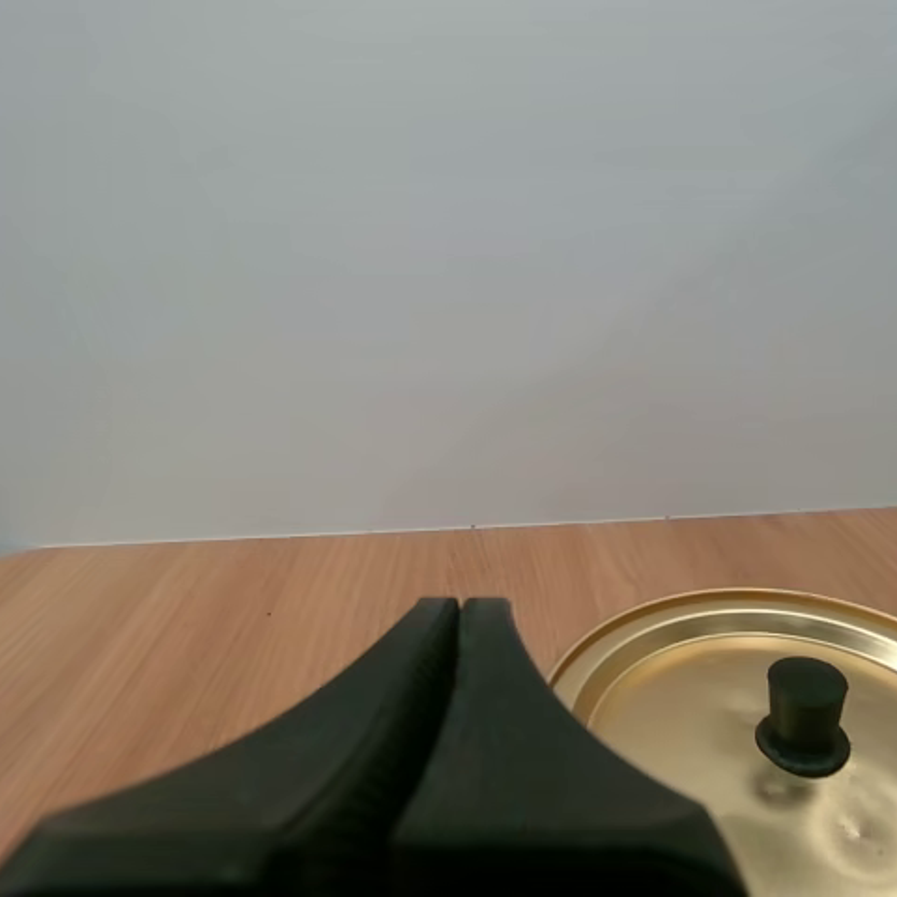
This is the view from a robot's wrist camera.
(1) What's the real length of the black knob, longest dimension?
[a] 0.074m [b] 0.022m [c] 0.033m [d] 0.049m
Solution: [c] 0.033m
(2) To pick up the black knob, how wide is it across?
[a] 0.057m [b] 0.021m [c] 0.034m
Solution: [b] 0.021m
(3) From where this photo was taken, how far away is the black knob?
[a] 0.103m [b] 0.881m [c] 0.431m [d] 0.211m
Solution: [d] 0.211m
